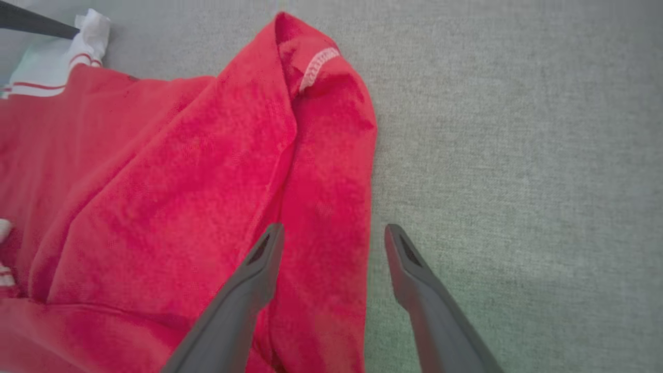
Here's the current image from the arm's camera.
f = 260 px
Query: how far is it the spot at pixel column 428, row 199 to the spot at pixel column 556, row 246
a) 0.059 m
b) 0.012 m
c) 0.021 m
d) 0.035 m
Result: a
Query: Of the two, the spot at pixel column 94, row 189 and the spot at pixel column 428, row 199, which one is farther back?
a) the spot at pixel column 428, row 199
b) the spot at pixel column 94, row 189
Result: b
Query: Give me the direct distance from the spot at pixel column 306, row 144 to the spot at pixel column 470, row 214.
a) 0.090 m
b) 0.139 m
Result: a
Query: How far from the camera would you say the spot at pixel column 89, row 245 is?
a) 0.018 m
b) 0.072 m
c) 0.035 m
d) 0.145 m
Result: d
